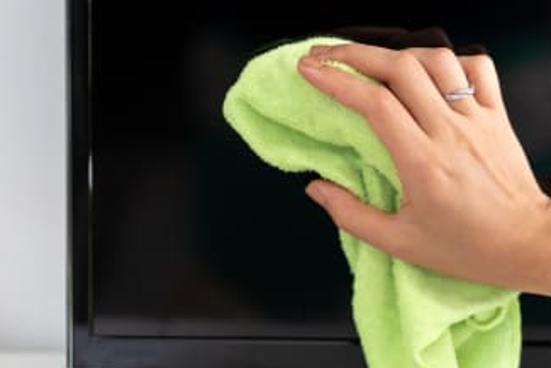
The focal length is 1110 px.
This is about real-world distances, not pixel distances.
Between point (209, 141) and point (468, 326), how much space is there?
0.72 feet

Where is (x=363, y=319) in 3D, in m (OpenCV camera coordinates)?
(0.06, 0.09, 0.71)

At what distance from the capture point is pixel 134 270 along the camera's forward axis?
792 mm

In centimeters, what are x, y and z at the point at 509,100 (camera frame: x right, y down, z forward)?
(16, -6, 77)

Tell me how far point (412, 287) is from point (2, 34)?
440mm

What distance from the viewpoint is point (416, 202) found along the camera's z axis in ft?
2.10

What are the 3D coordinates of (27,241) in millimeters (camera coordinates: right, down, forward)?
(-213, 50, 966)

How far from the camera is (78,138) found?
30.3 inches

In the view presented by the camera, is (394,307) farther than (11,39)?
No

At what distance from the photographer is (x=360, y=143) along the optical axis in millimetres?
658

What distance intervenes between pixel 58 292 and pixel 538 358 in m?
0.42

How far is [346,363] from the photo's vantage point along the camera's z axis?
0.80m

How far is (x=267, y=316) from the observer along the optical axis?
0.80m

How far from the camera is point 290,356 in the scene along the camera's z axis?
80cm

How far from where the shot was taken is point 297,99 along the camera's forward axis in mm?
673

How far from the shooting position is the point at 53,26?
3.00 ft

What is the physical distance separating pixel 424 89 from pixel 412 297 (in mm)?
126

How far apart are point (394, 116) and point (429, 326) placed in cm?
13

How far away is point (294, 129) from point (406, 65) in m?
0.09

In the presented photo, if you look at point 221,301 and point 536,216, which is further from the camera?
point 221,301

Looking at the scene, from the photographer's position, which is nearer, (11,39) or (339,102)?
(339,102)
